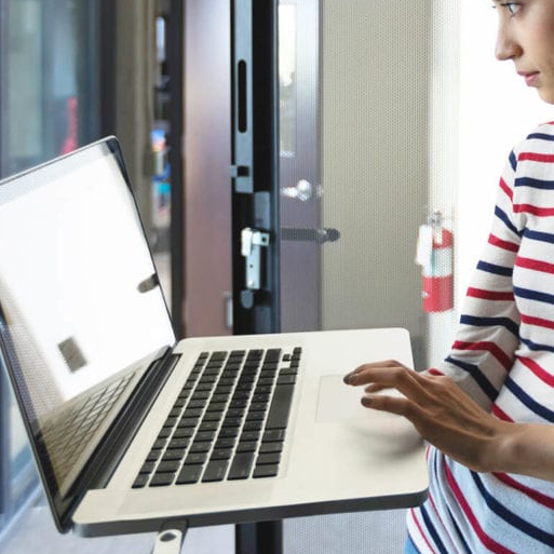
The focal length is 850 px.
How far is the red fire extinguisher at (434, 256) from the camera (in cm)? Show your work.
Edges: (434, 210), (436, 313)
True size ≈ 19.5 cm
Size in the image = √((436 − 434)² + (313 − 210)²) = 103 px
Distance = focal length × true size / size in the image = 850 × 19.5 / 103 = 160.9 cm
